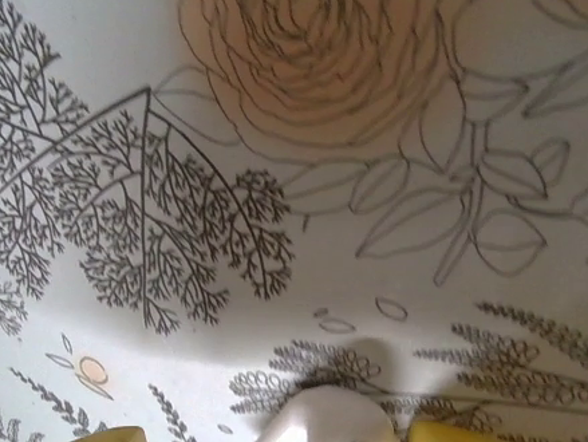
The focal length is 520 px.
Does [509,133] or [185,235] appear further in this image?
[185,235]

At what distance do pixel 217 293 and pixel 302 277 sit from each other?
0.057ft

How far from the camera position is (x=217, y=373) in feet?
0.338

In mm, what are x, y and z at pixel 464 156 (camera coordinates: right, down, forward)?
(23, -9, 72)

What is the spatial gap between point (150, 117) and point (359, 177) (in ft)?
0.117

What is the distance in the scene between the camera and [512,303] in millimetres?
77

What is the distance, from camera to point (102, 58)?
0.084 m

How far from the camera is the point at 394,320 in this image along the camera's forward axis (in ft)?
0.279

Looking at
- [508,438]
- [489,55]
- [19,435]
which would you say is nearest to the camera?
[489,55]

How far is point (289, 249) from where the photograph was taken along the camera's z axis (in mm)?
86

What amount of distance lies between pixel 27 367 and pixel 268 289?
0.243ft

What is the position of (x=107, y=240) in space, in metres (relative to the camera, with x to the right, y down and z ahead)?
(-0.036, 0.004, 0.099)

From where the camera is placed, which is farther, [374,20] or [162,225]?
[162,225]

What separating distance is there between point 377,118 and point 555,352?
44mm

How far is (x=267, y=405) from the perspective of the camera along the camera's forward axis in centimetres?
10.2

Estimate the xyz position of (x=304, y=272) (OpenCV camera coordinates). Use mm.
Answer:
(2, 9, 87)

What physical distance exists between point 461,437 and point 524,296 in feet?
0.081

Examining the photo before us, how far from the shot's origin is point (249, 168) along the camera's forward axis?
0.083m

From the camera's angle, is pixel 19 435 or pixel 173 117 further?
pixel 19 435

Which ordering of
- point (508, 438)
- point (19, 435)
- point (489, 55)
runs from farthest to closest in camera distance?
point (19, 435) > point (508, 438) > point (489, 55)

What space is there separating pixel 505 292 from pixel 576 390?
1.9 centimetres

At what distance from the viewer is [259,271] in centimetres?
9.0

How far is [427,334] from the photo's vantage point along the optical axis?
84mm
